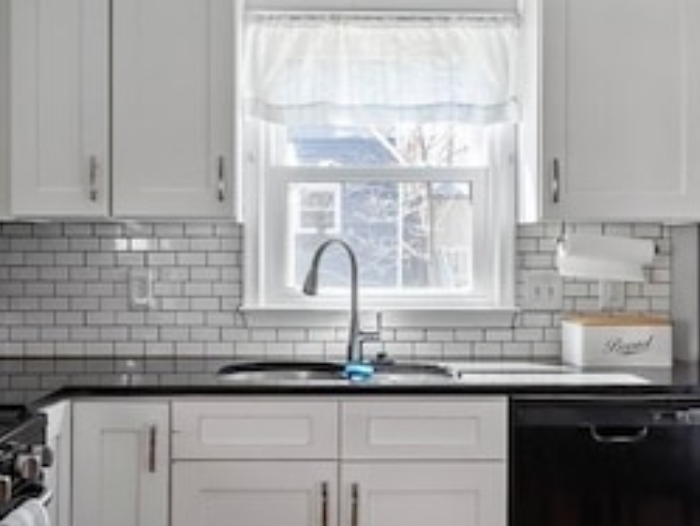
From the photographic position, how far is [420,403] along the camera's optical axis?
2722 mm

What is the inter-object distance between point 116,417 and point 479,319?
1264 mm

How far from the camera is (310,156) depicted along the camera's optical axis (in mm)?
3413

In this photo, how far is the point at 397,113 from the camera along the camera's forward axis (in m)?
3.34

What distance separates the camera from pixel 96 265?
3294 mm

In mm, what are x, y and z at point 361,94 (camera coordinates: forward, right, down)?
(3335, 38, -568)

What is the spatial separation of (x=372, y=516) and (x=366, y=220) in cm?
109

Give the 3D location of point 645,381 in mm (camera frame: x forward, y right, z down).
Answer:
(2785, 828, 331)

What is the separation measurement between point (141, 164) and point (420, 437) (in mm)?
1165

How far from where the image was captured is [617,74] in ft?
10.0

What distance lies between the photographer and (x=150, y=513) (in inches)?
107

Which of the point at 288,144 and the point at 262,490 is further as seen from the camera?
the point at 288,144

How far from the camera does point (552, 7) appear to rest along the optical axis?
9.98ft

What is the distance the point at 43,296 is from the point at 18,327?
0.13 metres

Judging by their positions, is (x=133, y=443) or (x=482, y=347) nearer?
(x=133, y=443)

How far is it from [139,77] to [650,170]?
1593 mm

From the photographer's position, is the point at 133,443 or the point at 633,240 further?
the point at 633,240

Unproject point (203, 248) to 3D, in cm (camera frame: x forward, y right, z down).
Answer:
(332, -49, -5)

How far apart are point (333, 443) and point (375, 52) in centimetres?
136

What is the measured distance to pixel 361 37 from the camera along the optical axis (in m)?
3.35

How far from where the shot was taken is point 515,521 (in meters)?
2.72
